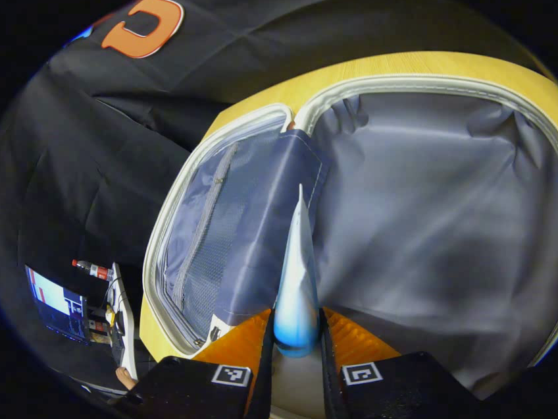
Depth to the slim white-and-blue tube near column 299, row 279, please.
Its depth is about 9.9 centimeters.
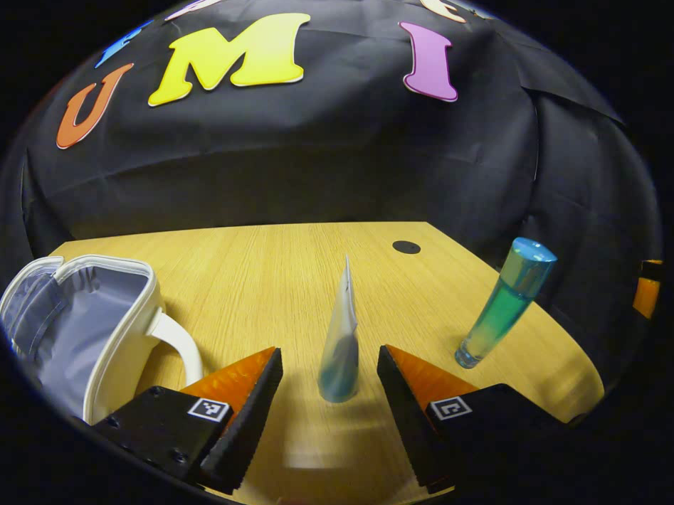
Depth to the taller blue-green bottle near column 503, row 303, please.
Its depth is about 12.6 centimeters.
